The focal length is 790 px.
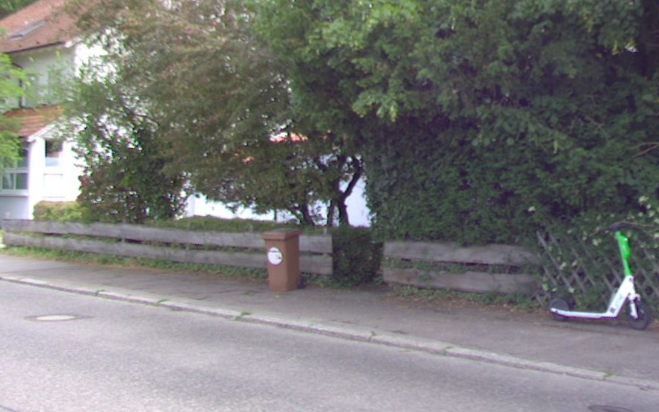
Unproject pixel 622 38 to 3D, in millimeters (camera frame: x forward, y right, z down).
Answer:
(10547, 4113, -2305)

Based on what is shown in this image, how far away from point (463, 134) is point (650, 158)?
237 centimetres

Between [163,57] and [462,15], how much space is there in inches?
285

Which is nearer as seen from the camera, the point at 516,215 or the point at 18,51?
the point at 516,215

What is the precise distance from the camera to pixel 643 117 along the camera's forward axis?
9.14 meters

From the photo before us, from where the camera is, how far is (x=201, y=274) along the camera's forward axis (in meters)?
15.2

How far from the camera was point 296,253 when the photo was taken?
41.1ft

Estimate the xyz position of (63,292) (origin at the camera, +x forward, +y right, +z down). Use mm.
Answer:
(13933, -4161, 1333)

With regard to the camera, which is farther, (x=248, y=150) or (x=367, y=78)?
(x=248, y=150)

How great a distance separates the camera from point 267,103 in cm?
1247

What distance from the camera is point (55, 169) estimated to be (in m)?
34.0

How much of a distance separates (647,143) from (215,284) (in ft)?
25.5

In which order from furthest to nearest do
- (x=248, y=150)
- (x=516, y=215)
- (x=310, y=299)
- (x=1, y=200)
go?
(x=1, y=200), (x=248, y=150), (x=310, y=299), (x=516, y=215)

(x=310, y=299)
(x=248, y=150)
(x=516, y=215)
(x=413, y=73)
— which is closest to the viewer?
(x=413, y=73)

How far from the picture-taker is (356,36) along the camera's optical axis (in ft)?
30.7

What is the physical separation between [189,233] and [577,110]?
28.2ft

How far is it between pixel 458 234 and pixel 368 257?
3.19 metres

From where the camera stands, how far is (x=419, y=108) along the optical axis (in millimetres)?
10362

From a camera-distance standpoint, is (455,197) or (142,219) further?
(142,219)

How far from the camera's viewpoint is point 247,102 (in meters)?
12.2

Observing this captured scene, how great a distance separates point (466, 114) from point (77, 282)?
28.3 ft

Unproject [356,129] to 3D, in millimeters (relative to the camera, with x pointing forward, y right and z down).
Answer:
(11378, 389, -1055)

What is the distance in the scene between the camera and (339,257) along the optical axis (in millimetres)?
13280
